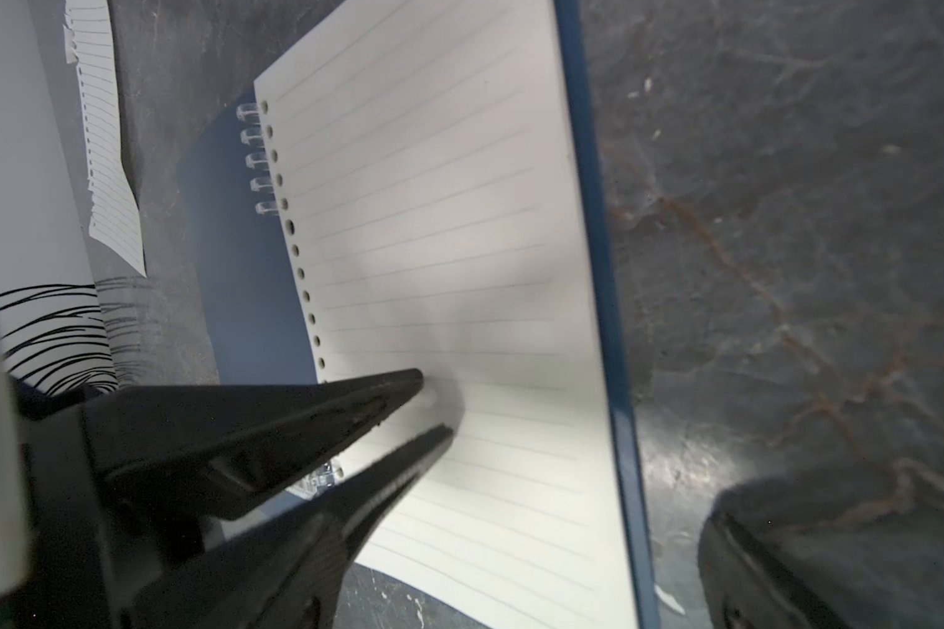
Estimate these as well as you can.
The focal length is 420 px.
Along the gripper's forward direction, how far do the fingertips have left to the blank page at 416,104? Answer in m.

0.078 m

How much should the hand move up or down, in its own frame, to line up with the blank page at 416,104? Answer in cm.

7.9 cm up

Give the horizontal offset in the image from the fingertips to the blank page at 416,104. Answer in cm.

3.4 cm left

